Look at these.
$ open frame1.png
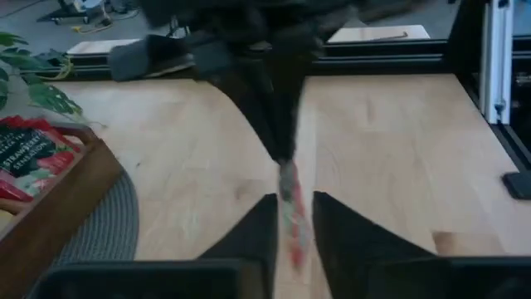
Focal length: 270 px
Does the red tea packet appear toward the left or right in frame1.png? left
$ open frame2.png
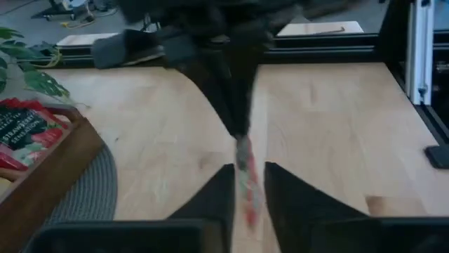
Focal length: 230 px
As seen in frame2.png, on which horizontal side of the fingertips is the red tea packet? left
